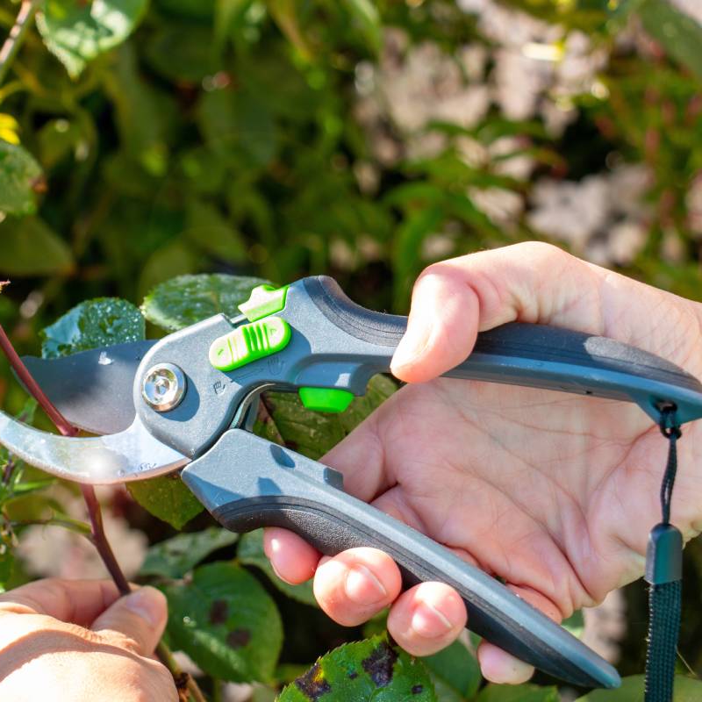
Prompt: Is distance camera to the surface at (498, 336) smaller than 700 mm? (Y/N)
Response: Y.

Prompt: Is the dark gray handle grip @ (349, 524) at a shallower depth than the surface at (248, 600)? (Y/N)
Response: Y.

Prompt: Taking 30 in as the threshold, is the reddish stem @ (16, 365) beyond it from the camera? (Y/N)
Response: N.

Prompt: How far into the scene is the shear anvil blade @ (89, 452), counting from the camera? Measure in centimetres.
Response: 38.8 cm.

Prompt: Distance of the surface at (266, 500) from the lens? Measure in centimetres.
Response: 37.6 cm.

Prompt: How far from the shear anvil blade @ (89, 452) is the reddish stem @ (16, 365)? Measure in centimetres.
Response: 3.0 cm.

